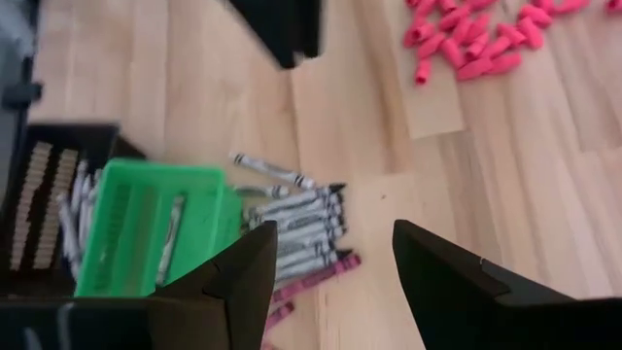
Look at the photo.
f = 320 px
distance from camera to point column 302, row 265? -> 25.0 cm.
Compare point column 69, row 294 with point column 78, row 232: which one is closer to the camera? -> Point column 69, row 294, by the look of it.
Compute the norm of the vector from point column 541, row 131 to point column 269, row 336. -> 25.9 cm or so.
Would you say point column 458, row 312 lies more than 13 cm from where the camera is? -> No
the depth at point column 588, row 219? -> I'd estimate 21.1 cm.
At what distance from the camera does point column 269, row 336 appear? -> Roughly 25.1 cm from the viewpoint.
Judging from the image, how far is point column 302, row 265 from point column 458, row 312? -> They're about 18.8 cm apart.
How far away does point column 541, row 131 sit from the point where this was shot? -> Somewhere near 22.9 cm.
